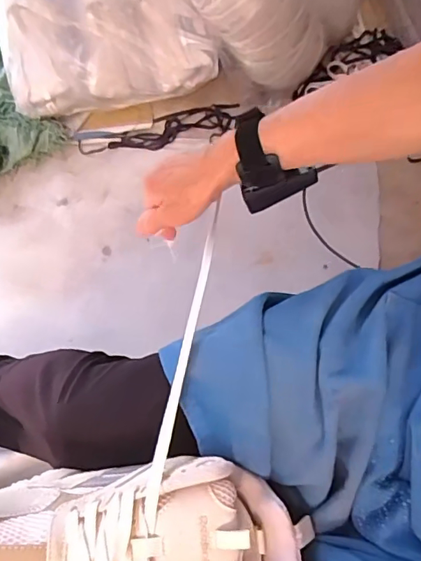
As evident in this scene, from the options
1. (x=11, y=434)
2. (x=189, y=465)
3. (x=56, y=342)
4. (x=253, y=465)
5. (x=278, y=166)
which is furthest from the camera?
(x=56, y=342)

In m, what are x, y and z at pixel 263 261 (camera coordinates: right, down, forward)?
(0.090, -0.030, 0.857)

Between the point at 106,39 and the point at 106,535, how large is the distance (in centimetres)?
94.5

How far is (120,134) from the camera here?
41.12 inches

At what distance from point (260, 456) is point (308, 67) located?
0.885 m

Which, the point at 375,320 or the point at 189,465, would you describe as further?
the point at 375,320

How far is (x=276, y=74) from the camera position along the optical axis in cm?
98.9

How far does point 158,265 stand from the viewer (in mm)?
868

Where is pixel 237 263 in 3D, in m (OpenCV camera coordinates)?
(0.046, -0.026, 0.857)

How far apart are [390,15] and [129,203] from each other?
28.21 inches

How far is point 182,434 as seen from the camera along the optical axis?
35.4 cm

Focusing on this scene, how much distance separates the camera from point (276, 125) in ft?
1.286

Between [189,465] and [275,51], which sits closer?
[189,465]

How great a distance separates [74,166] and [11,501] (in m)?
0.807

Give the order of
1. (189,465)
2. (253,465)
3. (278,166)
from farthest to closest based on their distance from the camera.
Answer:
(278,166) > (253,465) > (189,465)

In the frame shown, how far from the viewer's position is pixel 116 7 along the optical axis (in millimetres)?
974

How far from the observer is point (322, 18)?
998mm

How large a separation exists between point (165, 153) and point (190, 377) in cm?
72.4

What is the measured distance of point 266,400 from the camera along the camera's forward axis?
1.209 ft

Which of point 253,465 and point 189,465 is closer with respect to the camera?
point 189,465

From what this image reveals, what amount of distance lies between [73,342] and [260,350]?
537mm

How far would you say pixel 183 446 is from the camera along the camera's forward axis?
353 millimetres

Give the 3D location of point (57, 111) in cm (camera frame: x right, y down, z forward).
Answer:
(-31.2, -33.9, 102.4)
